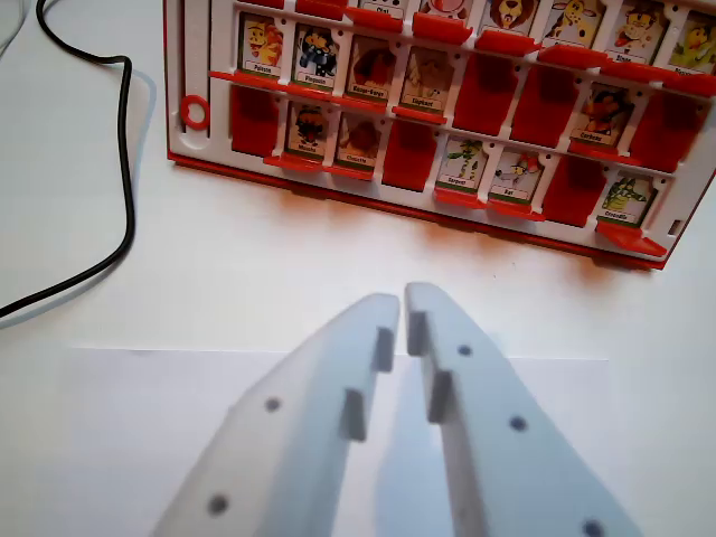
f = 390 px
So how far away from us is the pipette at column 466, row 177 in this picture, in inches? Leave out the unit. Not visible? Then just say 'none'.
none
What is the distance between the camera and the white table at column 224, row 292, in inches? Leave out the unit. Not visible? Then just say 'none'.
8.8
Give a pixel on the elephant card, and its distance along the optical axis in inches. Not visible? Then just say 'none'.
column 425, row 78, 8.3 inches
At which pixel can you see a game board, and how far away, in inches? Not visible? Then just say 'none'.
column 425, row 112, 8.6 inches
